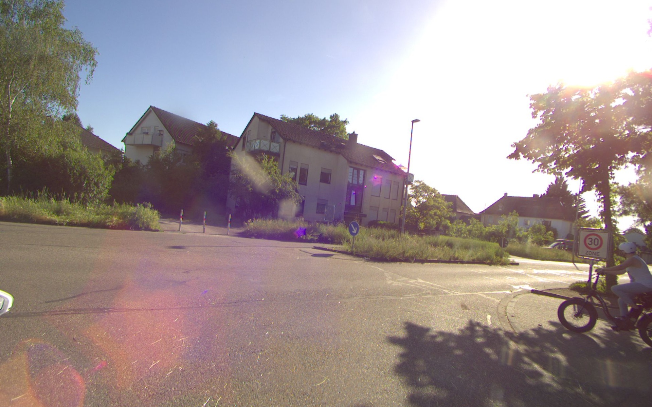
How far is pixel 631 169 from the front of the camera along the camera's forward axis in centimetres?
1077

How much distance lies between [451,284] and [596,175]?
5.48m

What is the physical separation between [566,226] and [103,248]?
7841cm

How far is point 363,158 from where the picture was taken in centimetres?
3338

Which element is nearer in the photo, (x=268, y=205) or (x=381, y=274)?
(x=381, y=274)

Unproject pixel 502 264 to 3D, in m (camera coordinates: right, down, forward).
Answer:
(9.49, 2.71, 18.16)

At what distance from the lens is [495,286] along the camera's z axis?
10644 millimetres

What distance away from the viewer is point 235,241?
13.8m

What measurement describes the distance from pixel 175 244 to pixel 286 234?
7.73m

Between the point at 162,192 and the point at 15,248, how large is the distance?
60.3 ft

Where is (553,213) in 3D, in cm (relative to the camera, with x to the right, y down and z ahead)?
(4502, 12, 6688)

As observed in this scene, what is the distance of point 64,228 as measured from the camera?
11628 mm

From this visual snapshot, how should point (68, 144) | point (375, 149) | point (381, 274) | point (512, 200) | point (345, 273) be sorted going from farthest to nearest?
1. point (512, 200)
2. point (375, 149)
3. point (68, 144)
4. point (381, 274)
5. point (345, 273)

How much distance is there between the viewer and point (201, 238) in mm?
13530

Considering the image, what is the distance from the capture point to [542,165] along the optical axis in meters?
12.2

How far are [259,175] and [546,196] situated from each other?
255 ft

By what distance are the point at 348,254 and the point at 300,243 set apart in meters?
4.60

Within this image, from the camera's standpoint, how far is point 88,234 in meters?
10.8

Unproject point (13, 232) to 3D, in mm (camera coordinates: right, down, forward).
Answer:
(-8737, 539, 9324)

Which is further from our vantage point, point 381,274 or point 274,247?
point 274,247

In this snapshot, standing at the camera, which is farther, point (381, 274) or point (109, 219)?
point (109, 219)

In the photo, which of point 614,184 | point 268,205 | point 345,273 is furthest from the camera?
point 268,205

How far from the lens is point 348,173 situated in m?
30.8
